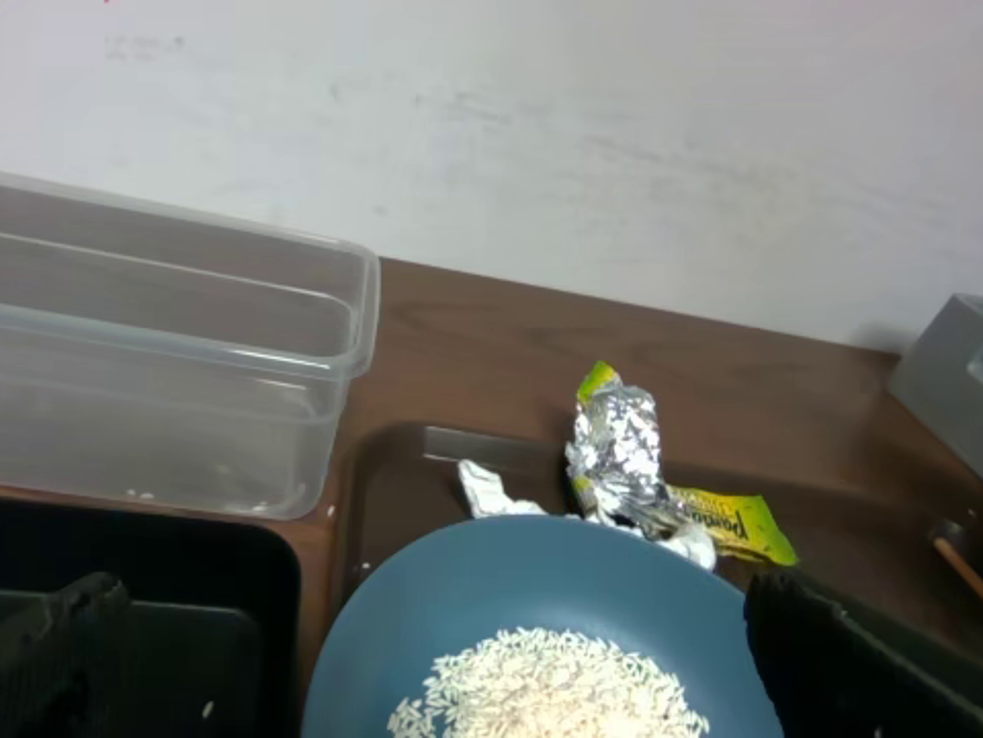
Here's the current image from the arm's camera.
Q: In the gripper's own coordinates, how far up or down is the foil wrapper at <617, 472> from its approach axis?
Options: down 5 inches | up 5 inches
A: down 5 inches
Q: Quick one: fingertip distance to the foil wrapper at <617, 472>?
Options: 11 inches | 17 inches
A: 11 inches
